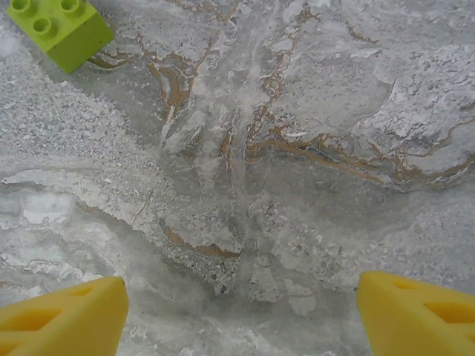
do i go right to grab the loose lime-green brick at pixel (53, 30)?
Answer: no
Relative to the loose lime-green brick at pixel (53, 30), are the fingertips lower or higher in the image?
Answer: Lower.
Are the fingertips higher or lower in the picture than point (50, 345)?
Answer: Higher.
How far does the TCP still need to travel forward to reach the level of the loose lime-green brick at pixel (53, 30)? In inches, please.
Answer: 3.1 inches.
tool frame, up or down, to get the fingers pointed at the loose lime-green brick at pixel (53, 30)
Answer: Up.
